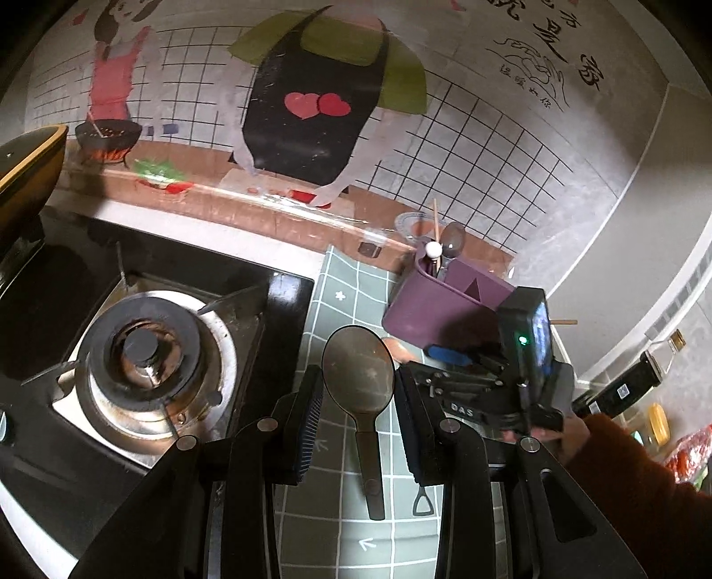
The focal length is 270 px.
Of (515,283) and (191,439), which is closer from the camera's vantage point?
(191,439)

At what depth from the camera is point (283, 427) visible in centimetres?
7.8

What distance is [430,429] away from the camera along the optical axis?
0.254ft

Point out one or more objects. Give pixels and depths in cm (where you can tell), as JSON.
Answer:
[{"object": "sleeve", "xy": [641, 481]}, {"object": "cartoon mural", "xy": [311, 112], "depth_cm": 28.8}, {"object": "green checked mat", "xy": [337, 294], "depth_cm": 35.8}, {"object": "grey plastic spoon", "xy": [359, 392], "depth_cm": 11.7}, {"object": "gas burner", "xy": [144, 352], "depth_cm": 17.9}]

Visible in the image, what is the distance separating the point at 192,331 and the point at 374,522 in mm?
237

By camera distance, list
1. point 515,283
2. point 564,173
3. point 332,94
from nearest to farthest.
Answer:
1. point 332,94
2. point 564,173
3. point 515,283

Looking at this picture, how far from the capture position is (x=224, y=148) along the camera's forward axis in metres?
0.32

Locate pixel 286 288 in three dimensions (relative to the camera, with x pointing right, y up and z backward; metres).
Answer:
(-0.090, 0.016, -0.340)

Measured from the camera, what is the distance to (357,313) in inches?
14.07

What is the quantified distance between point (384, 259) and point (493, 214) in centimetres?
19.1

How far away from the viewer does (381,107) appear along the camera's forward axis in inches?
11.10

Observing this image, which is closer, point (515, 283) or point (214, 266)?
point (214, 266)

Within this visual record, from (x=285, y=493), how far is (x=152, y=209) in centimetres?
46.3

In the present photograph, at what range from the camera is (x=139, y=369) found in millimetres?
173

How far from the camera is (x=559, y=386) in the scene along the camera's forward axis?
0.611 ft

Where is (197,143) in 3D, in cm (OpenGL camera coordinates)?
(-23.7, 23.4, -30.6)

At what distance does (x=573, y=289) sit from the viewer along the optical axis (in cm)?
41.7

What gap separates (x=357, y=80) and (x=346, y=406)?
0.35 meters
